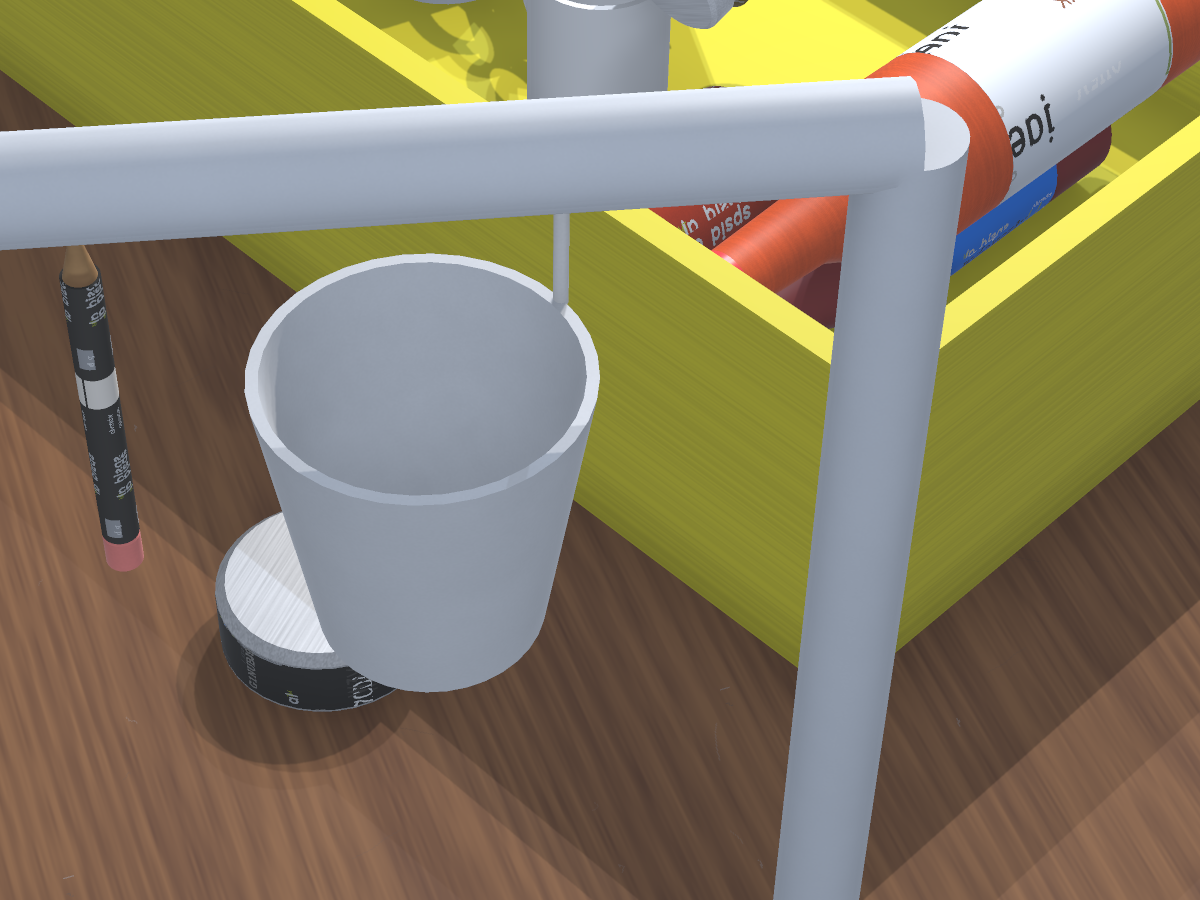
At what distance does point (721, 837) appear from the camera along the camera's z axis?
1062mm

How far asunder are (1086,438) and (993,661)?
103mm

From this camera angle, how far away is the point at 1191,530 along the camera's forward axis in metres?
1.173

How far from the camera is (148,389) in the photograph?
121.9 centimetres

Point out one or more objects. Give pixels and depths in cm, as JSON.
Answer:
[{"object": "cup", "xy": [425, 421], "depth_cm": 69.9}]

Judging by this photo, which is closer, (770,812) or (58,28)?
(770,812)

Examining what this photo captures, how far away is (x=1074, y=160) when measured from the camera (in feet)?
4.176

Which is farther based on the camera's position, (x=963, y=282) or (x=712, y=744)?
(x=963, y=282)

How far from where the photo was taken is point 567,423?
26.21 inches

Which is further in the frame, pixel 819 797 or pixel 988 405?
pixel 988 405

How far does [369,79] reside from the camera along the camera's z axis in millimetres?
1121

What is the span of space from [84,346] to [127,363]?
0.587 metres

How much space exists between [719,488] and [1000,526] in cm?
12.4

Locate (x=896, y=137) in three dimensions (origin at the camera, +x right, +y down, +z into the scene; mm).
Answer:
(66, -69, 625)

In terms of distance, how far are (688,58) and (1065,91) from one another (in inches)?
9.91

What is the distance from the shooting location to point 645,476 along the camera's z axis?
3.698 feet

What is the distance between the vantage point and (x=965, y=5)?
4.622 ft

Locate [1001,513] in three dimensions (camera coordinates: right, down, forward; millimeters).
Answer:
(161, 25, 1128)
